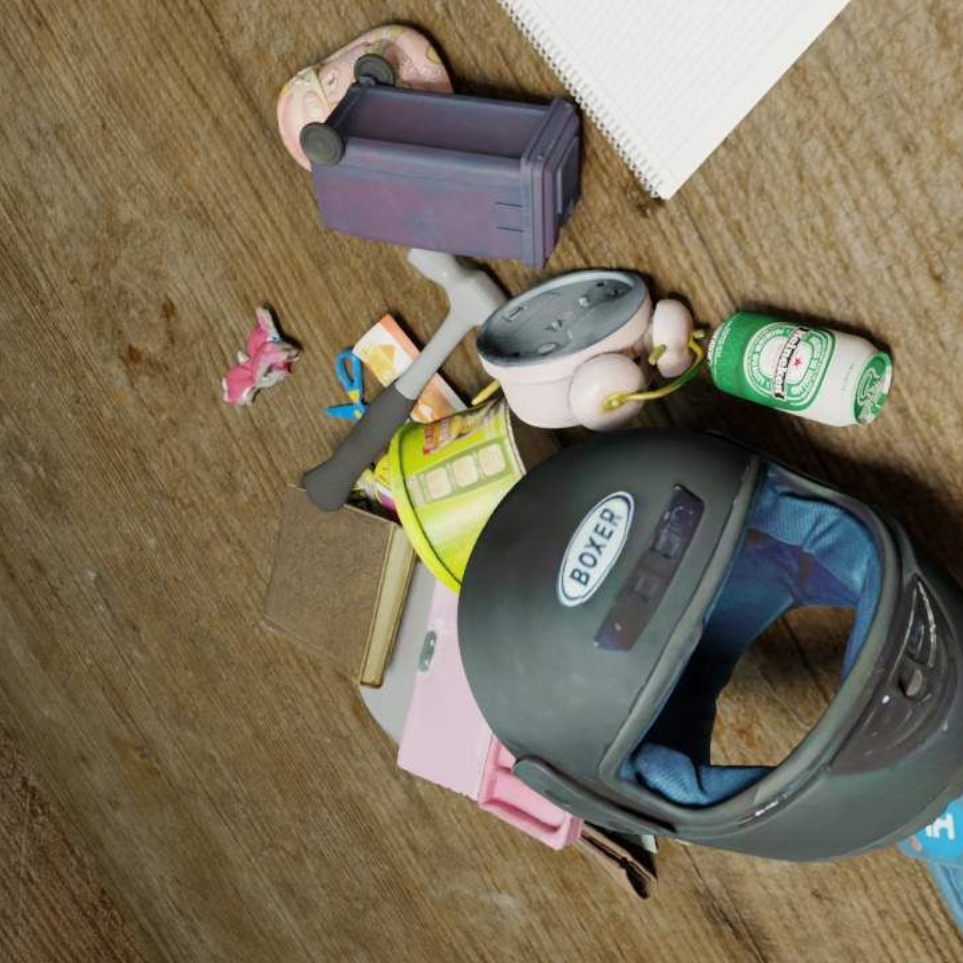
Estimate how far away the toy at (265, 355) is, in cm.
115.2
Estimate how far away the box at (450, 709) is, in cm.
99.6
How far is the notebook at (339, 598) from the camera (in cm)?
113.5
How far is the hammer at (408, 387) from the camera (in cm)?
99.7
